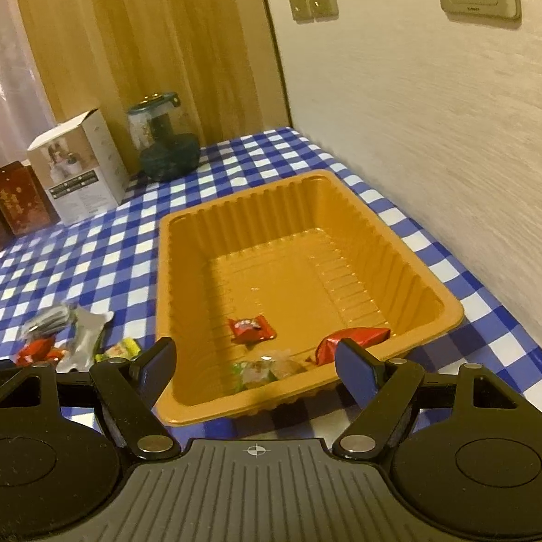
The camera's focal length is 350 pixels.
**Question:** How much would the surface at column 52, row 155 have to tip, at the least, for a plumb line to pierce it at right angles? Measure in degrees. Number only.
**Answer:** 89

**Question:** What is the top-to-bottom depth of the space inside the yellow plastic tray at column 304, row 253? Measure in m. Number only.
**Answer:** 0.06

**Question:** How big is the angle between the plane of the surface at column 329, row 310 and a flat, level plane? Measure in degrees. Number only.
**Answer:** 1

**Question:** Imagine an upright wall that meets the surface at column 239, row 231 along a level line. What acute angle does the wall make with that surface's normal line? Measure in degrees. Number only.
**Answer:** 75

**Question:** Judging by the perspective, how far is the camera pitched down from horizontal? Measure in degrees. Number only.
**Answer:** 40

